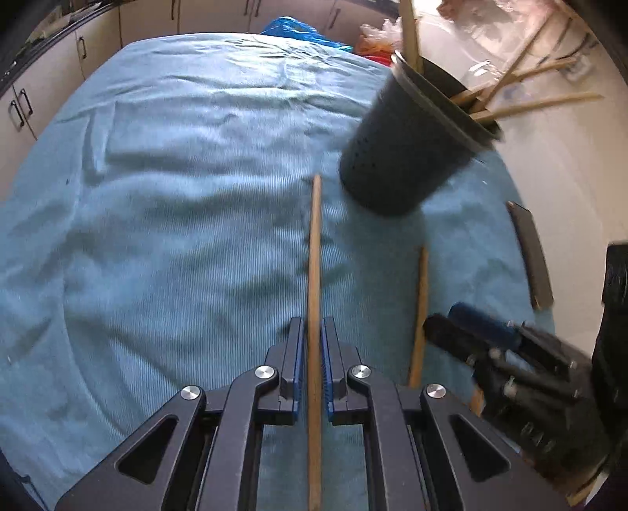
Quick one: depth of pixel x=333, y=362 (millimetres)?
86 millimetres
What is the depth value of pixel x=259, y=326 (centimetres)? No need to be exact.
12 centimetres
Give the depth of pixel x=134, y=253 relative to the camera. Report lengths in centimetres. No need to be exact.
11 centimetres
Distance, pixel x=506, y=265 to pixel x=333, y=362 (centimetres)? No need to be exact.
25 centimetres
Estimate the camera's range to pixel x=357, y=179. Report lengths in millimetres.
158 millimetres
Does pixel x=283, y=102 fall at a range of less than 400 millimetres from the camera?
yes
